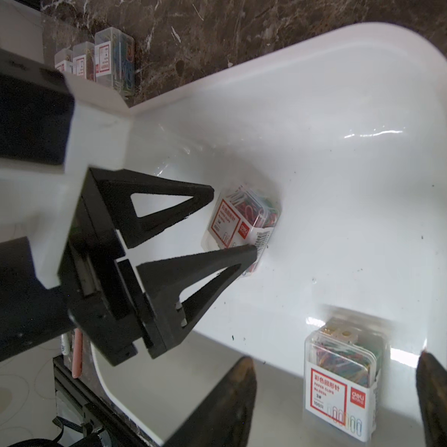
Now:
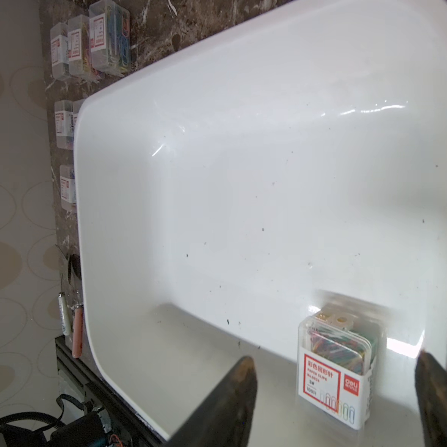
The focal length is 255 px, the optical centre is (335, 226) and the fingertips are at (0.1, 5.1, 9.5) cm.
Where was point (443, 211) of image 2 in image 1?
[440, 227]
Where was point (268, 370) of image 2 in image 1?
[274, 385]
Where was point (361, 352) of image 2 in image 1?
[367, 365]
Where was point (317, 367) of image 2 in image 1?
[323, 381]
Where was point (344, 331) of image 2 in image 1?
[349, 345]
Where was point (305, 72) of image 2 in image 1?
[309, 102]
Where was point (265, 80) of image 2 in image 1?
[270, 109]
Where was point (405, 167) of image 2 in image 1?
[403, 187]
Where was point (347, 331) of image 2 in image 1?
[352, 345]
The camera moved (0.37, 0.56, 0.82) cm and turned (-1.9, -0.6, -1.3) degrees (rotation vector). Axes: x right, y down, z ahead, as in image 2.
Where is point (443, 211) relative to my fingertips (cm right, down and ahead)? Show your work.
Same point in image 1: (440, 227)
Lens distortion: small, but non-square pixels can throw off triangulation
Depth ≈ 14.7 cm
Right of the camera = (x − centre x) × depth / focal length = (443 − 335) × 14.7 / 255 = 6.2 cm
Down from the camera = (y − centre y) × depth / focal length = (211 − 226) × 14.7 / 255 = -0.9 cm
Offset = (right, down, depth) − fingertips = (6.2, -0.9, 14.7) − (0.1, 5.1, 9.5) = (6.1, -6.0, 5.2) cm
Between the fingers? no
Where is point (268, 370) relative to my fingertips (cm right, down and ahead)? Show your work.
Same point in image 1: (274, 385)
Lens distortion: small
With the camera's turn undone = (274, 385) rotated by (1.9, 0.6, 1.3) degrees = (275, 372)
Shift in x = 275 − 268 = 7 px, too small to triangulate
Depth ≈ 22.0 cm
Right of the camera ≈ -5.8 cm
Down from the camera ≈ 11.7 cm
Offset = (right, down, depth) − fingertips = (-5.8, 11.7, 22.0) − (0.1, 5.1, 9.5) = (-5.9, 6.6, 12.5) cm
Between the fingers? no
